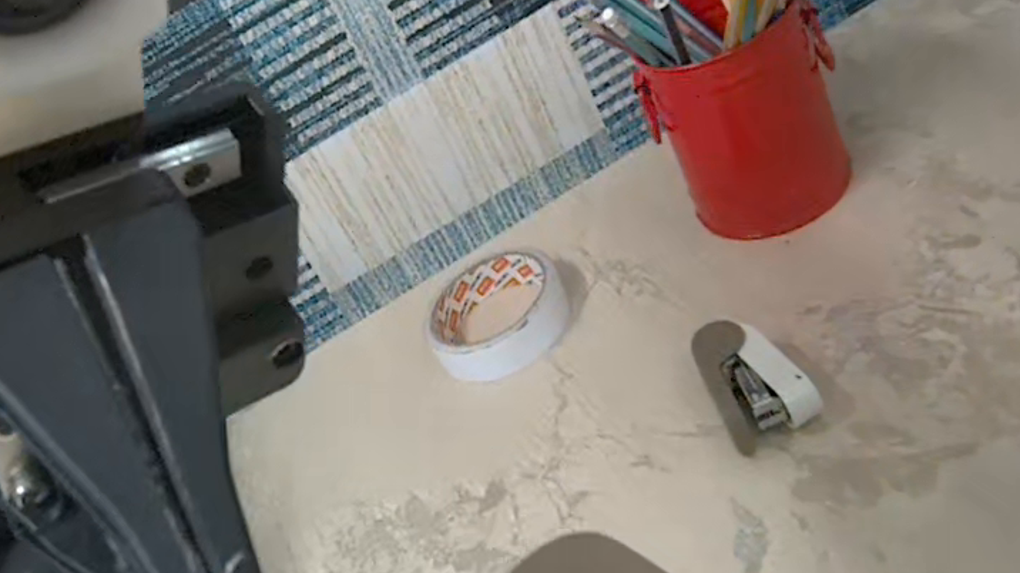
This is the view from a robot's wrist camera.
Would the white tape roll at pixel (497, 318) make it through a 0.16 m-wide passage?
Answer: yes
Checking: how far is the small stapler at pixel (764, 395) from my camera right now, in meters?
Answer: I'd estimate 0.448 m.
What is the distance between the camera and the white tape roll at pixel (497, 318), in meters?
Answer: 0.594 m.
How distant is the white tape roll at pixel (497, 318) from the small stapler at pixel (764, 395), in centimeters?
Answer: Somewhere around 18.4 cm.
